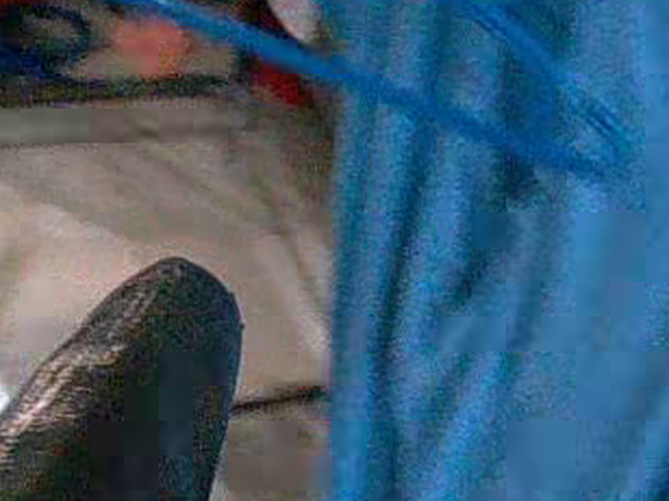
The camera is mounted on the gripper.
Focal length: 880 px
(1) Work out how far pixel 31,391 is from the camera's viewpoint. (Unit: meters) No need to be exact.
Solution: 0.08 m or so.
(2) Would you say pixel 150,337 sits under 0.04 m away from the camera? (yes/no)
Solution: No.
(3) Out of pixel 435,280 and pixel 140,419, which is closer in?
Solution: Pixel 140,419 sits closer.
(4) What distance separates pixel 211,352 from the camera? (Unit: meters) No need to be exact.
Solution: It's roughly 0.10 m from the lens.
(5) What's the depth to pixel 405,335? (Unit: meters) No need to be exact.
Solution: I'd estimate 0.54 m.
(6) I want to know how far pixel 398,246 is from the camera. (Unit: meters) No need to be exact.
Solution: Around 0.53 m.
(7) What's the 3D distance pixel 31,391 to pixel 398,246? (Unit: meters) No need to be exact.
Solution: It's about 0.46 m.
